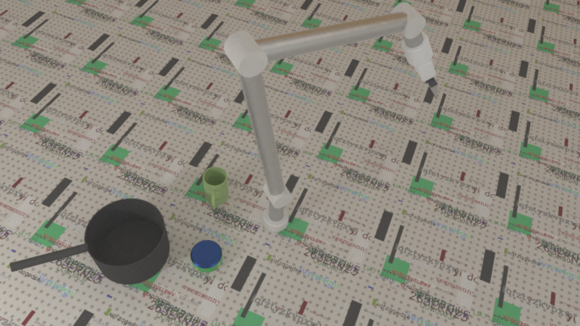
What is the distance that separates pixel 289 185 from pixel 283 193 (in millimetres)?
233

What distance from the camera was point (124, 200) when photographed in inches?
50.60

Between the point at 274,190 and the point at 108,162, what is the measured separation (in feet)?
1.954

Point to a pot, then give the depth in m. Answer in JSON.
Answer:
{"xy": [119, 242], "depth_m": 1.325}

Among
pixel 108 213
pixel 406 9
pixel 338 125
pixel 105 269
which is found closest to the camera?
pixel 406 9

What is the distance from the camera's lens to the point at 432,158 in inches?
62.27

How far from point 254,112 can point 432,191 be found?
2.550ft

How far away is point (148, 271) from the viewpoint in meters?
1.239

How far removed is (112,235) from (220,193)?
0.320m

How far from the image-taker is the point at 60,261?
1.286 metres

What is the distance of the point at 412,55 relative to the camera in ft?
3.730

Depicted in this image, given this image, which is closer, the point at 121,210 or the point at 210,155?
the point at 121,210

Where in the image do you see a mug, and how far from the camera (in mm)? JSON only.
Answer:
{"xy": [215, 191], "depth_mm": 1363}

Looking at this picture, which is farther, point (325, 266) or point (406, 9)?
point (325, 266)

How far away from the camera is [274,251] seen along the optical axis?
1342 millimetres

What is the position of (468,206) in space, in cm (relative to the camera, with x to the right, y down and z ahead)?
(55.3, 13.5, 147.5)

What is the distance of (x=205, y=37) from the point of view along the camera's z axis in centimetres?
188.3

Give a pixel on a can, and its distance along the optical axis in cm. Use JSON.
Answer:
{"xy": [206, 256], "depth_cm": 128.3}

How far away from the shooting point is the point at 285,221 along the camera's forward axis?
136.3 cm

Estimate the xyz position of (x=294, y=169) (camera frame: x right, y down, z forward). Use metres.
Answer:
(0.013, 0.020, 1.521)
